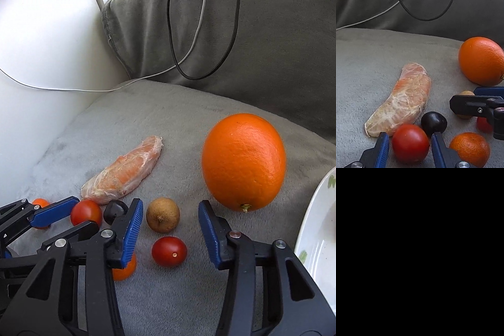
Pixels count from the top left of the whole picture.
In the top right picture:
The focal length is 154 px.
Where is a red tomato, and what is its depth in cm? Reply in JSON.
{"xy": [410, 143], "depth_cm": 10.7}
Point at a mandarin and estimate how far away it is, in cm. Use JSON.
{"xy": [469, 149], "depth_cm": 10.9}
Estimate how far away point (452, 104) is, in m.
0.143
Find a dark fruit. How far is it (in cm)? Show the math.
Position in the image: (434, 122)
Opposite edges: (426, 112), (440, 132)
Apparent span = √((440 - 426)² + (132 - 112)²) = 24 px
Real span ≈ 2.2 cm
Depth = focal length · real span / apparent span = 154 · 2.2 / 24 = 14.1 cm
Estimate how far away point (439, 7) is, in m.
0.253
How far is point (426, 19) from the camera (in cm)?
27.2
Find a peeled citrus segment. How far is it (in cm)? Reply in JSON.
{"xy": [401, 100], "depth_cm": 14.1}
